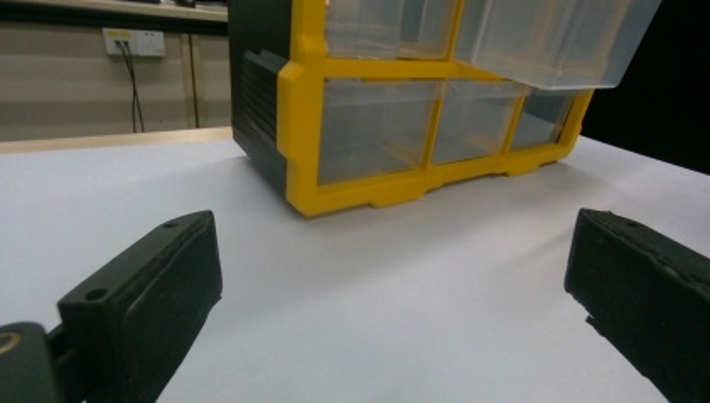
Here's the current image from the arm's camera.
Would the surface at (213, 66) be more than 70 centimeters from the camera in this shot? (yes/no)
Yes

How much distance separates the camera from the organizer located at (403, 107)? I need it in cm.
I'd estimate 30.2 centimeters.

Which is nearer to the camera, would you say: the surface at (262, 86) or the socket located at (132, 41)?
The surface at (262, 86) is closest.

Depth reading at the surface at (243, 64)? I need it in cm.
Roughly 29.1 centimeters from the viewpoint.

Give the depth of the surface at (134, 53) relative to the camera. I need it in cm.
The camera is 114.7 centimeters from the surface at (134, 53).

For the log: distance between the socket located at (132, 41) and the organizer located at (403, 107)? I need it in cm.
118.5 centimeters

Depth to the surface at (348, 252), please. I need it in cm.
Its depth is about 26.2 centimeters.

